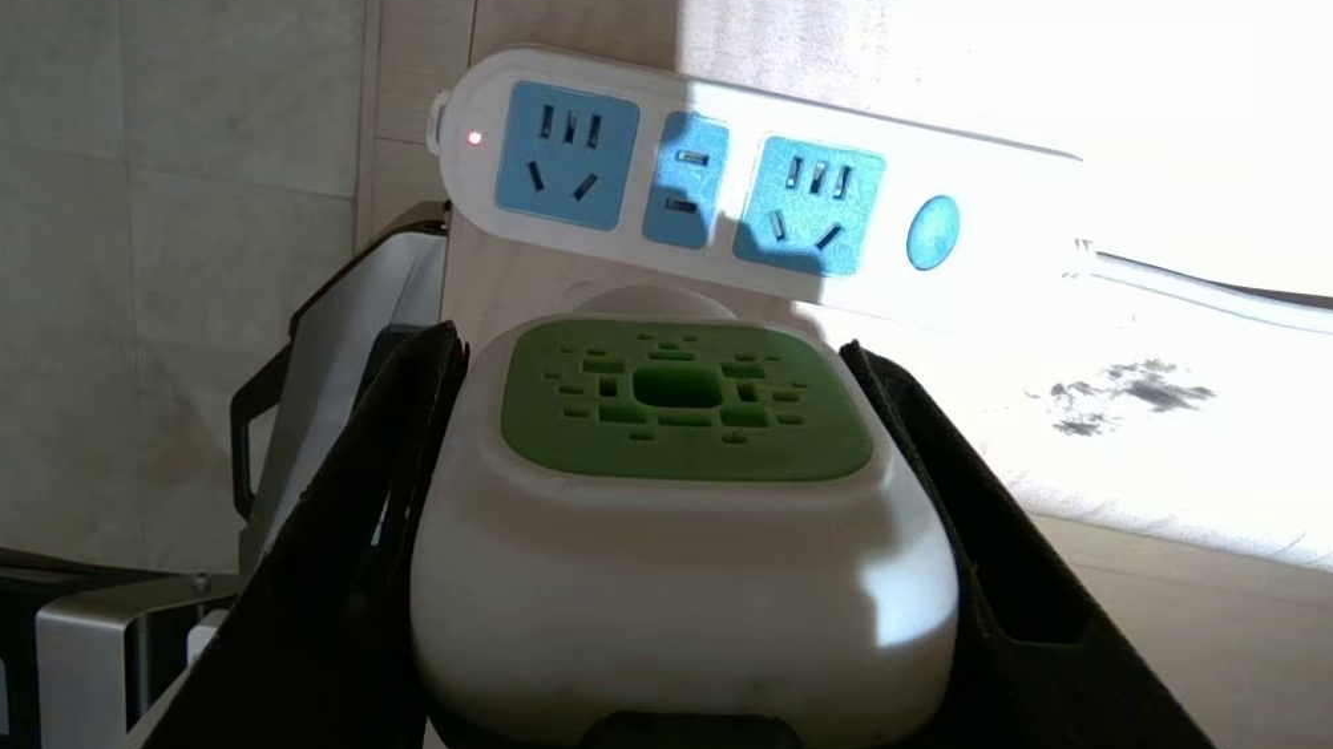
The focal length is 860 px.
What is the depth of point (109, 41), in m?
1.111
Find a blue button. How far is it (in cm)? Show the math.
Location: (936, 226)
Opposite edges: (932, 198), (932, 268)
Apparent size = 268 - 198 = 70 px
Physical size ≈ 1.9 cm
Distance from the camera = focal length * physical size / apparent size = 860 * 1.9 / 70 = 23.3 cm
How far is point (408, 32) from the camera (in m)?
1.085
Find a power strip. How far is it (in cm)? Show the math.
Location: (752, 190)
Opposite edges: (735, 285), (774, 95)
Apparent size = sqrt((774 - 735)^2 + (285 - 95)^2) = 194 px
Physical size ≈ 5.1 cm
Distance from the camera = focal length * physical size / apparent size = 860 * 5.1 / 194 = 22.6 cm
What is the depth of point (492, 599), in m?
0.072
